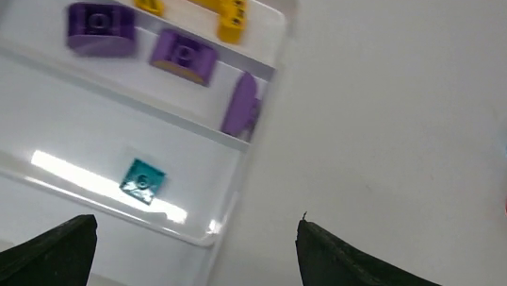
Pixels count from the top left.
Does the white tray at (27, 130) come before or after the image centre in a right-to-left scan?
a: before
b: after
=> b
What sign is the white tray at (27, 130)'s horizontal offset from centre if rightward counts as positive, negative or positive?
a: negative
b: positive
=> a
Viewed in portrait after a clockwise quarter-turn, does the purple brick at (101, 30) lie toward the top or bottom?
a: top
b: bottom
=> a
